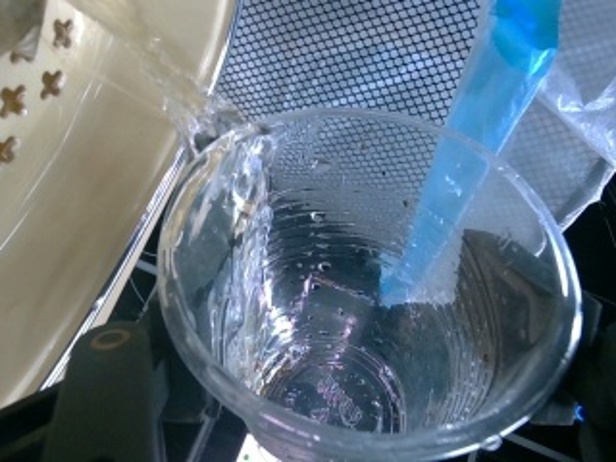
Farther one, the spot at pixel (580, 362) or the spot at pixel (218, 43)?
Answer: the spot at pixel (218, 43)
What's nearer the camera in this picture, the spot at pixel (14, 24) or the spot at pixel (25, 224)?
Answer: the spot at pixel (14, 24)
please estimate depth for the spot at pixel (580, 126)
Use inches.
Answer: 6.0 in
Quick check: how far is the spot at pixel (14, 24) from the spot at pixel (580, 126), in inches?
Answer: 6.8 in
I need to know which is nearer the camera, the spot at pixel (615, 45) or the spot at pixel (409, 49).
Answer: the spot at pixel (615, 45)
